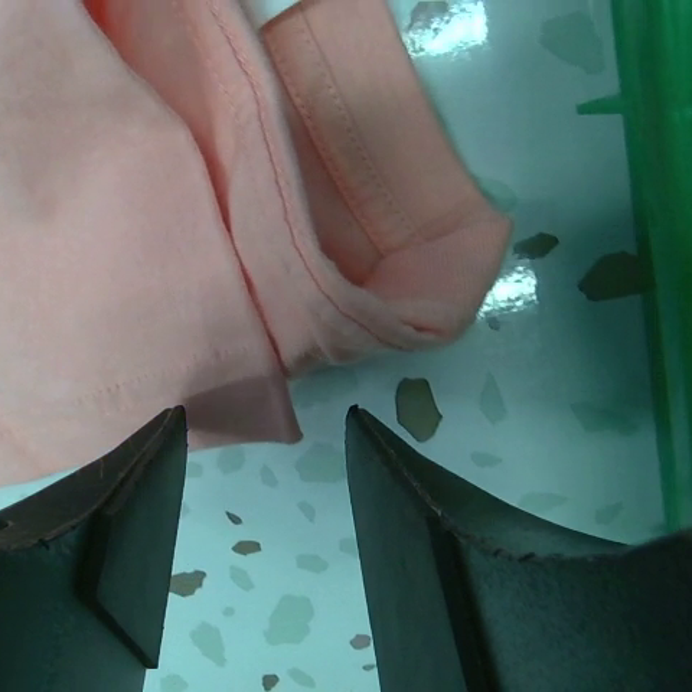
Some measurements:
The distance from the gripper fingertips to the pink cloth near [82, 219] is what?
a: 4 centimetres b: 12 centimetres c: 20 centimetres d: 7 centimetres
d: 7 centimetres
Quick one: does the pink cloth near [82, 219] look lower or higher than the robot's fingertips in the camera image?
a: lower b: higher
b: higher
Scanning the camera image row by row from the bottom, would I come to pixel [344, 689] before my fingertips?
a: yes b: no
a: yes
